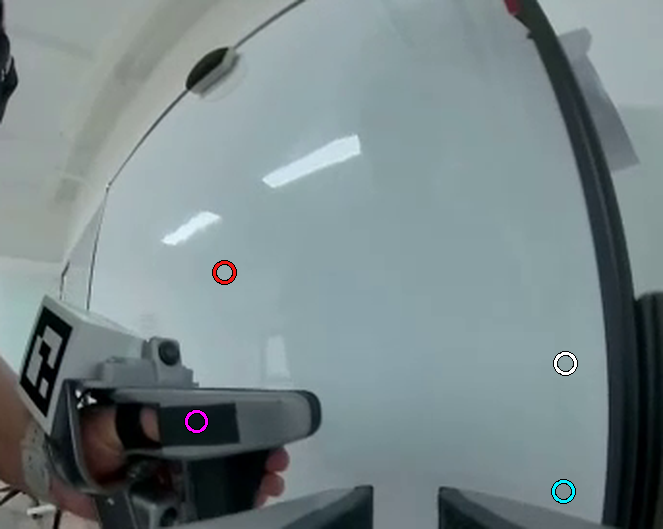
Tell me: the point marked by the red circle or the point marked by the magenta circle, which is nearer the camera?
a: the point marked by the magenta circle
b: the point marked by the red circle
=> a
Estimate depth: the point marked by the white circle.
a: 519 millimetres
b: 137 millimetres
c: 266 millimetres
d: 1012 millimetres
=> b
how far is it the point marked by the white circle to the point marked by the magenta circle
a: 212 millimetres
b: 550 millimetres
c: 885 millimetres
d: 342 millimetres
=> a
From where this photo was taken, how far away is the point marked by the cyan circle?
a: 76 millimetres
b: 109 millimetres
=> b
